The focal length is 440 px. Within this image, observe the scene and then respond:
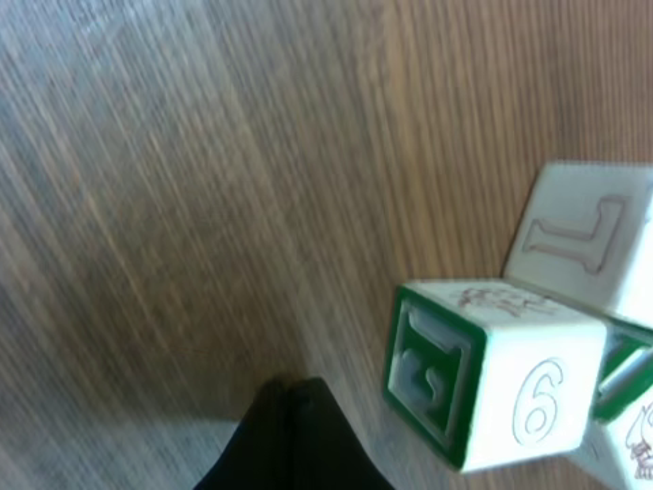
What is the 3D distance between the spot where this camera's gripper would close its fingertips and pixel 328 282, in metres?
0.03

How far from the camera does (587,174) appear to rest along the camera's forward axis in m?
0.10

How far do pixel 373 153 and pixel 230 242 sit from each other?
1.39 inches

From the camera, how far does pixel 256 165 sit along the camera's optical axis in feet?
0.28

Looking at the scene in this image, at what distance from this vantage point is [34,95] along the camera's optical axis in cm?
6.9

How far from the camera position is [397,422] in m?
0.11

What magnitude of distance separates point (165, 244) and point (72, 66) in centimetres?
3.4

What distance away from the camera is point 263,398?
8.0 cm

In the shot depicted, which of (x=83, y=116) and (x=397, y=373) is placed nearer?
(x=83, y=116)

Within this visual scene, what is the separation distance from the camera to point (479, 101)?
10.2 cm

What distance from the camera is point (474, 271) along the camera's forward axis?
0.11 m

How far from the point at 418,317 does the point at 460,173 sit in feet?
0.11

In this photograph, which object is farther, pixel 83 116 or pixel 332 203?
pixel 332 203

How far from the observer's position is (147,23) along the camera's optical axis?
0.239ft

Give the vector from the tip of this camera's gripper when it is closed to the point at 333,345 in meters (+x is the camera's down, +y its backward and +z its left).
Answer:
(-0.011, -0.005, -0.009)

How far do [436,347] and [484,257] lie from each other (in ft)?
0.11

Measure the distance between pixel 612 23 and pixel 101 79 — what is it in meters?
0.12

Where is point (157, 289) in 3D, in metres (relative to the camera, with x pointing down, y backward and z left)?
(0.008, -0.082, 0.032)

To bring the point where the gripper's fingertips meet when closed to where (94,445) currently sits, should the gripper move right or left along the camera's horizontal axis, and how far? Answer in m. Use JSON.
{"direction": "left", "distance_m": 0.039}

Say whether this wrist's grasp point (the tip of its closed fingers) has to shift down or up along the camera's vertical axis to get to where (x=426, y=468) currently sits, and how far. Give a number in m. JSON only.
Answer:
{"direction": "down", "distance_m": 0.026}

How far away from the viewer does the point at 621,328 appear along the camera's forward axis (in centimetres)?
10.8

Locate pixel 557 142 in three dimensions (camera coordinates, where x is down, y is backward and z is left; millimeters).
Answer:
(-26, -113, -57)

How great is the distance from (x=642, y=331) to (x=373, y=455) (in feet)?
0.23

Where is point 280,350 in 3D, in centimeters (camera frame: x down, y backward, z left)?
(2.3, -9.5, 1.0)
